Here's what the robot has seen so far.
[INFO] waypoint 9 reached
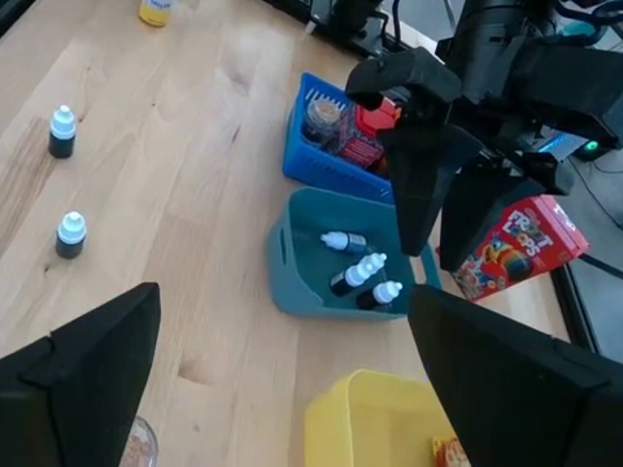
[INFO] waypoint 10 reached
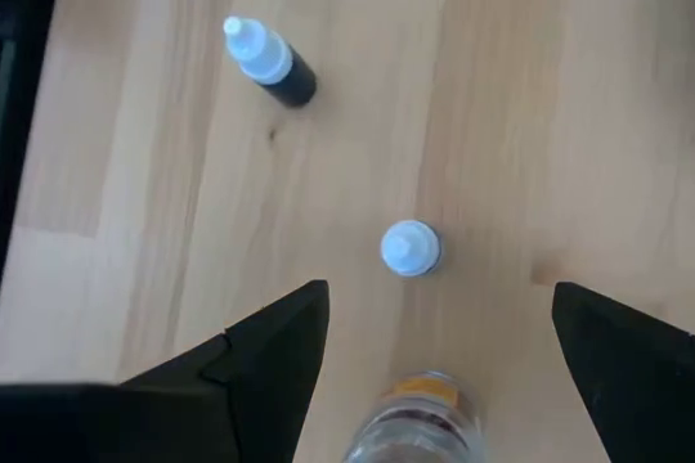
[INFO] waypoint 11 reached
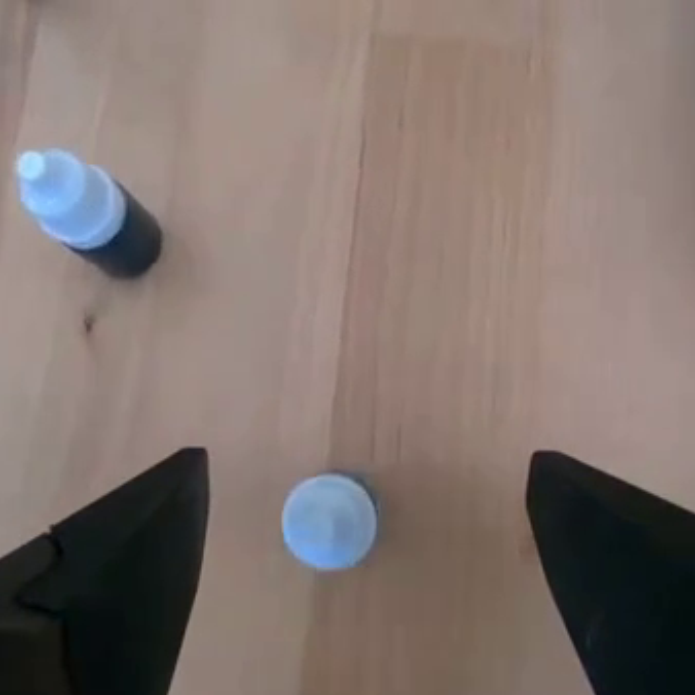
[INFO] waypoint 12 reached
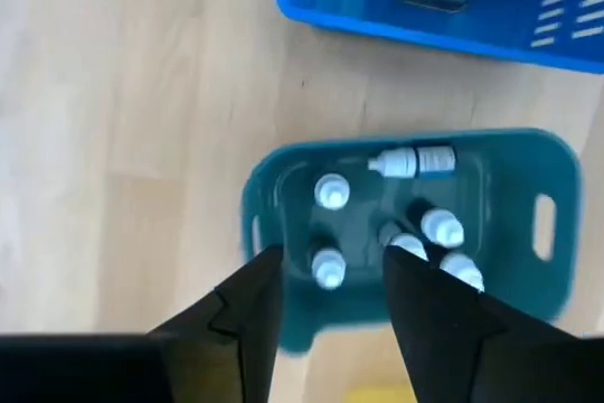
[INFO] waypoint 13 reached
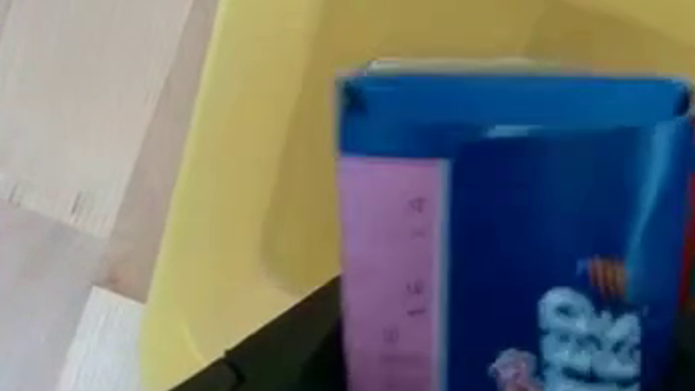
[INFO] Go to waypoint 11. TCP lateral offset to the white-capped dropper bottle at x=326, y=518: 8 millimeters to the left
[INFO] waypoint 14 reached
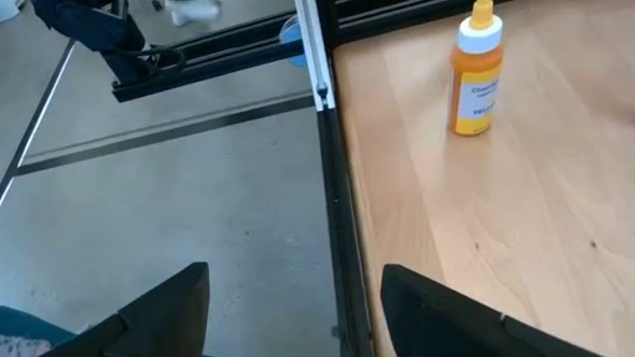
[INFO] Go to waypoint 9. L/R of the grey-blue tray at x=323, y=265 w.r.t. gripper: right
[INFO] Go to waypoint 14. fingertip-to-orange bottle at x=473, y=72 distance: 268 millimeters
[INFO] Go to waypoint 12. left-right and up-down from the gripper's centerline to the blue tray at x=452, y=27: 73 millimeters to the right, 75 millimeters up
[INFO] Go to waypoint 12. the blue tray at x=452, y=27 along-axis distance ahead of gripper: 129 millimeters
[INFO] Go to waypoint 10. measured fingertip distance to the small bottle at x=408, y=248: 21 millimeters
